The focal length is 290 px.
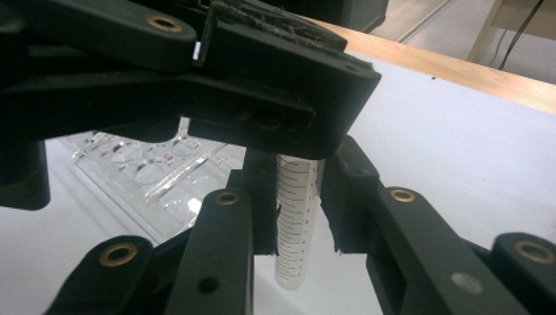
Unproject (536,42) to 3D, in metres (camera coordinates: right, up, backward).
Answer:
(1.616, 0.719, -1.763)

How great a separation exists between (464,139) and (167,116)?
27.5cm

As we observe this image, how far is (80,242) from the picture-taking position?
195 mm

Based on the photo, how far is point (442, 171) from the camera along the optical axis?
0.746 ft

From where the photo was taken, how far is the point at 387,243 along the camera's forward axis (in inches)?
3.03

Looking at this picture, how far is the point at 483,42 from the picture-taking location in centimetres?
125.2

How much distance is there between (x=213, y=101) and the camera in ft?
0.16

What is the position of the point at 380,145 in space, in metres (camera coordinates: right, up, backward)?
(0.091, 0.012, -0.250)

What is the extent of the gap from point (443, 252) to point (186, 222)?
17.4 cm

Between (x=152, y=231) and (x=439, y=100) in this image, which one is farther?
(x=439, y=100)

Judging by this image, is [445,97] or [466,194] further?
[445,97]

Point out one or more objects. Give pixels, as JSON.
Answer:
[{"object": "clear graduated tube", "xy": [298, 217]}]

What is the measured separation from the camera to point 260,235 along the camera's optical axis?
0.09 meters

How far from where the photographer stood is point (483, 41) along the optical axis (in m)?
1.25

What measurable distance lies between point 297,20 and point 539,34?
1482 millimetres

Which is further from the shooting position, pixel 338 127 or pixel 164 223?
pixel 164 223

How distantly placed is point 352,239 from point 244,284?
0.05 metres

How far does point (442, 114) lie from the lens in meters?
0.27
